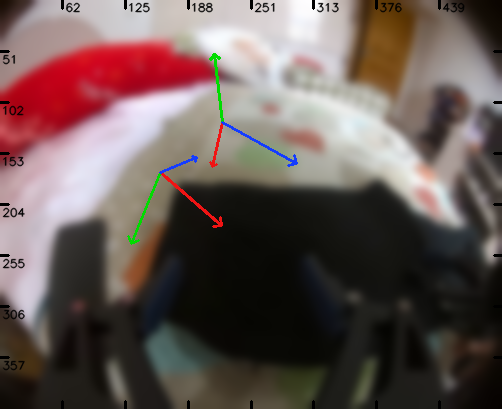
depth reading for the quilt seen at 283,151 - 30.3 cm
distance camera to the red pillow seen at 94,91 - 35.1 cm
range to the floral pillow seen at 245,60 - 49.2 cm
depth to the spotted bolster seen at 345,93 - 53.5 cm
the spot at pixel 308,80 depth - 53.5 cm
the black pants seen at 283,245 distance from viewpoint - 15.5 cm
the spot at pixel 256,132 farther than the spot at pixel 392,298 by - 21.2 cm
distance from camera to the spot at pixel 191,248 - 14.6 cm
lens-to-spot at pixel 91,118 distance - 41.7 cm
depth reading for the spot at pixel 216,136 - 32.0 cm
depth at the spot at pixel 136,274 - 15.2 cm
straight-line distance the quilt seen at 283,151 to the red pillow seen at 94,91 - 53.1 cm
